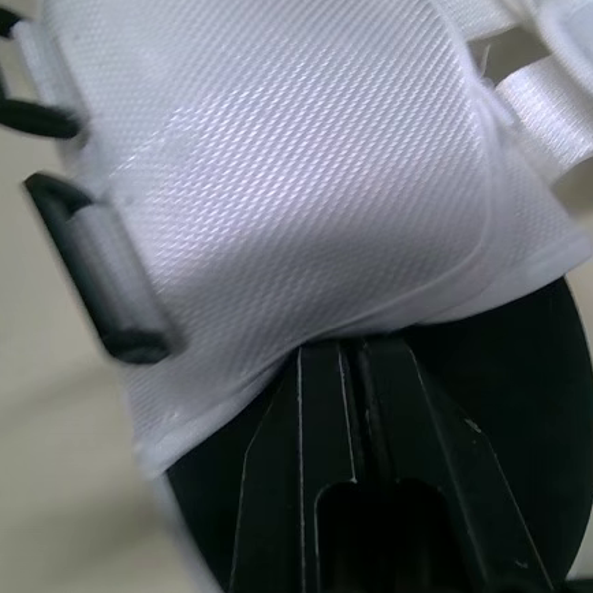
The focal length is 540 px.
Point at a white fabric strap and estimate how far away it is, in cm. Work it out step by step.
Pixel: (566, 127)
Endpoints: (529, 66), (587, 157)
Apparent size = √((587 - 529)² + (157 - 66)²) = 108 px
Actual size ≈ 2.0 cm
Distance from the camera = focal length · actual size / apparent size = 540 · 2.0 / 108 = 10.0 cm
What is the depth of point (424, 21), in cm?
9.3
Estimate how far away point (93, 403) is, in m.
0.129
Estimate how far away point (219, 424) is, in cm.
9.4
